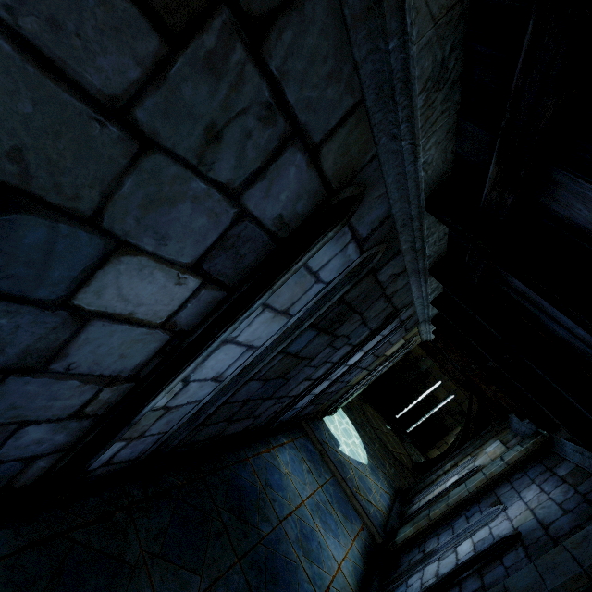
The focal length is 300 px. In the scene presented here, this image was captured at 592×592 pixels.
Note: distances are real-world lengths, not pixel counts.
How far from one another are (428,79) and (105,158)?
150 cm

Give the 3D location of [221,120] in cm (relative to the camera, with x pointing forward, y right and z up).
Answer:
(119, -30, 70)

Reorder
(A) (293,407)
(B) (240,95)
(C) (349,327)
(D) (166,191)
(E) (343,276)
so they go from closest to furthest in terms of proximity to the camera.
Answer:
(B) (240,95)
(D) (166,191)
(E) (343,276)
(C) (349,327)
(A) (293,407)

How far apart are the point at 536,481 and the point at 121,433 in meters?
5.96

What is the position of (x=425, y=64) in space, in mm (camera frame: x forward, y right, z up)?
(1377, 605, 1078)

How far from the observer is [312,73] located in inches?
49.5

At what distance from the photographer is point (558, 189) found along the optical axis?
63.9 inches

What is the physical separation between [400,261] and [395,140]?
73.0 inches

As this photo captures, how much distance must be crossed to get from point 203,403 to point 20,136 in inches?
107

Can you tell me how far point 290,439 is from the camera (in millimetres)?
6613

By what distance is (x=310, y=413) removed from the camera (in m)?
7.57

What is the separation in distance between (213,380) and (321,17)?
2721mm

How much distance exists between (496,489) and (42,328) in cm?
713

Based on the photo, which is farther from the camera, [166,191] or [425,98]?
[425,98]

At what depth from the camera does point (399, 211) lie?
253 cm

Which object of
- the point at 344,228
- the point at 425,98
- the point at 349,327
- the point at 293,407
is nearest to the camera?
the point at 425,98

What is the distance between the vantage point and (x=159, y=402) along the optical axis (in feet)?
8.43

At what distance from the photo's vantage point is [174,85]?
102 cm

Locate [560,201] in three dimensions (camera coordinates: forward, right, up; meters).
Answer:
(1.67, 1.49, 0.54)

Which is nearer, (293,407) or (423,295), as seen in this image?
(423,295)

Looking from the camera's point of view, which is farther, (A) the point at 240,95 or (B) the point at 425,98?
(B) the point at 425,98

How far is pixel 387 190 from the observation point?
2201 mm

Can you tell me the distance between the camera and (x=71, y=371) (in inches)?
67.1
